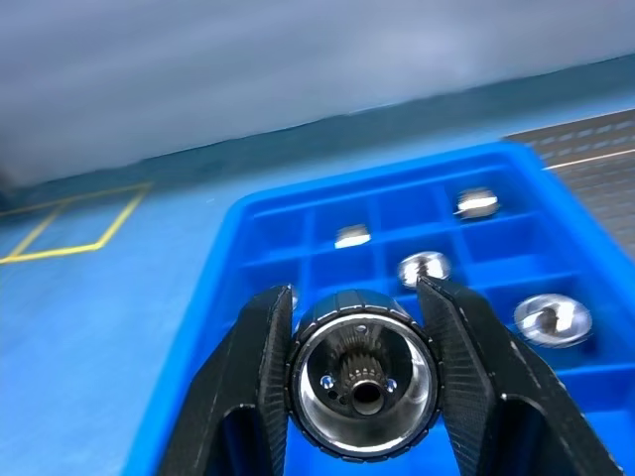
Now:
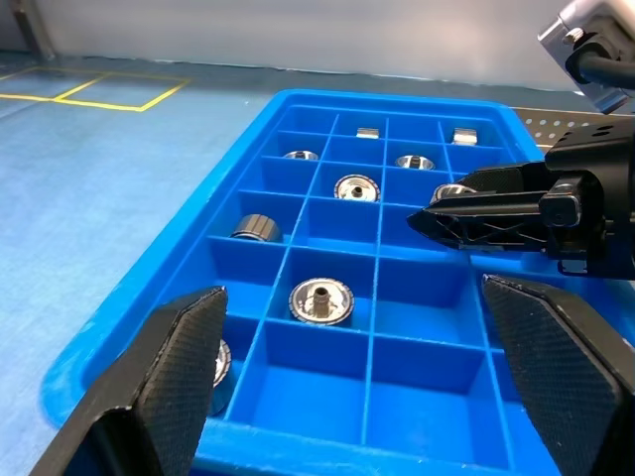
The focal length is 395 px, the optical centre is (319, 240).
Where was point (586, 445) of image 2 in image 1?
on the gripper
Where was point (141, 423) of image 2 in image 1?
on the gripper
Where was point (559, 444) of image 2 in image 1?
on the gripper
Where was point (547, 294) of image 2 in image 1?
on the gripper
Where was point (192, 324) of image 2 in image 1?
on the gripper
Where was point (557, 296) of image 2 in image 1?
on the gripper
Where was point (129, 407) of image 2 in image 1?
on the gripper
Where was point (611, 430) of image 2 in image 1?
on the gripper
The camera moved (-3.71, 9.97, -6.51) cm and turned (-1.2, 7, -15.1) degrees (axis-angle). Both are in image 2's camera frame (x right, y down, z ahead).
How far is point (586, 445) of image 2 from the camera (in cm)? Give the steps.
In image 1: it moves with the camera, so can't triangulate
Estimated depth ≈ 6.5 cm
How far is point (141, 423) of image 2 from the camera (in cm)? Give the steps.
In image 1: it moves with the camera, so can't triangulate
Estimated depth ≈ 6.0 cm
